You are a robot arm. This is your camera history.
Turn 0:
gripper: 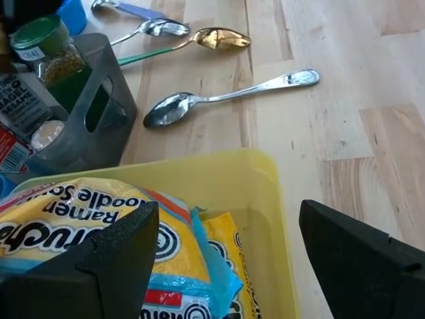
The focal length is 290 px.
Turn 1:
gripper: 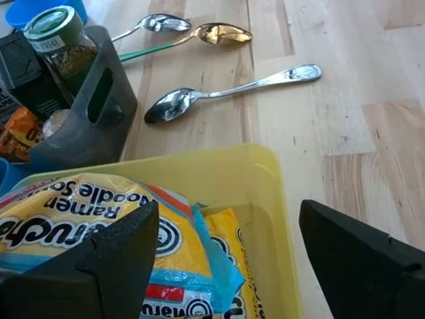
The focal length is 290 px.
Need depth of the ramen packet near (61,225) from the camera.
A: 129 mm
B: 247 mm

A

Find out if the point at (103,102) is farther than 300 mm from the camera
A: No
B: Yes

A

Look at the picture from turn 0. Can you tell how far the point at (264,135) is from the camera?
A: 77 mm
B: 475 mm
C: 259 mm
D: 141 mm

C

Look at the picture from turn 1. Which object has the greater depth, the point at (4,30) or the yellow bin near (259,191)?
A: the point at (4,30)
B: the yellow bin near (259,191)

A

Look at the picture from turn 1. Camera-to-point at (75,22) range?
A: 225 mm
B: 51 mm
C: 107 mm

A

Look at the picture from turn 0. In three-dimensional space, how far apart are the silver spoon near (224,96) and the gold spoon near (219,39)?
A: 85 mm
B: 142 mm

A

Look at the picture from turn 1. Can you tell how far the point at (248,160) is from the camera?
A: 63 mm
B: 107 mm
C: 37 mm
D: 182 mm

D

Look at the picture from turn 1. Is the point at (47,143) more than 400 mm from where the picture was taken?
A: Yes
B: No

B

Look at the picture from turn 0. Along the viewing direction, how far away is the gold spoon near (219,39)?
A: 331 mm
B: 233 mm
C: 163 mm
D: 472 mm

A

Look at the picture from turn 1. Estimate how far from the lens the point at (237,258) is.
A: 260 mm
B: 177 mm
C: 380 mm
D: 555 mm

B

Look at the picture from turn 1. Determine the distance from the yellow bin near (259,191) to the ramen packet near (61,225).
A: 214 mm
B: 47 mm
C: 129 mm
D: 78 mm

C

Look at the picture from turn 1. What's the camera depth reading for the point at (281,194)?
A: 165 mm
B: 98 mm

A

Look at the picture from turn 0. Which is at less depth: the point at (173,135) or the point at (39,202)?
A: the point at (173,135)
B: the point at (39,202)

B

